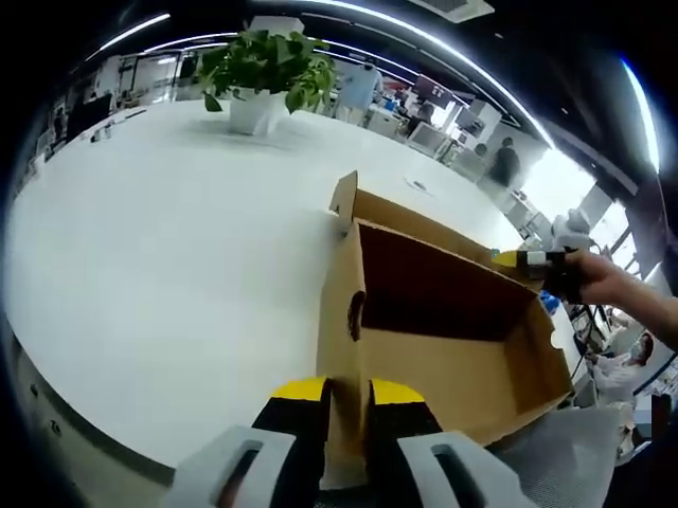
**Of the spot at x=447, y=380 and the spot at x=376, y=385, which one is farther from the camera?**
The spot at x=447, y=380.

**Give an estimate of the distance between the spot at x=356, y=383 and the spot at x=304, y=351. Roughly is fine.**
They're about 9 centimetres apart.

**depth check: the spot at x=442, y=119 vs the spot at x=428, y=219, which is farther**
I think the spot at x=442, y=119.

**Depth-wise, which is further back, the spot at x=356, y=383 or the spot at x=304, y=351?**
That's the spot at x=304, y=351.

